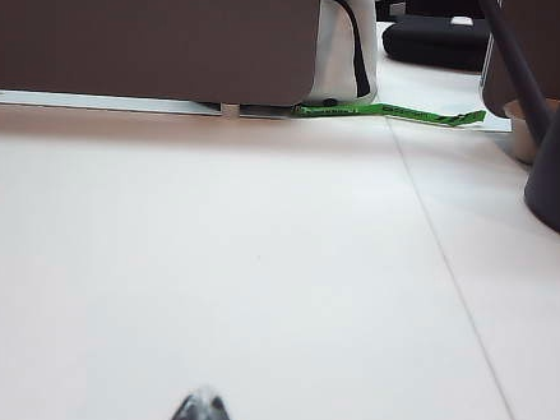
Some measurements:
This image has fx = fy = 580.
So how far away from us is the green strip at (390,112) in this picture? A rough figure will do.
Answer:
75 cm
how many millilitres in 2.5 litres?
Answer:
2500 mL
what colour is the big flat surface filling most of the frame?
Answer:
White
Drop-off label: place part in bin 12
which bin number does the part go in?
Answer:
Bin 12
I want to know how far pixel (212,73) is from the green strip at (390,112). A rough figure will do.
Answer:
24 cm
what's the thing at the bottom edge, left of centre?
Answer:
Probably the gripper's tip
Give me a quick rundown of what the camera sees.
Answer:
A mostly empty white surface with a thin seam running down the right side. Along the back there are dark panels, a green strip with dark markings and a white object with a black stripe or cable. A dark object with a long slanted part is cut off at the right edge.
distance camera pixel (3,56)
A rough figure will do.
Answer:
68 cm
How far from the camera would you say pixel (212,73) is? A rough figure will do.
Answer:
68 cm
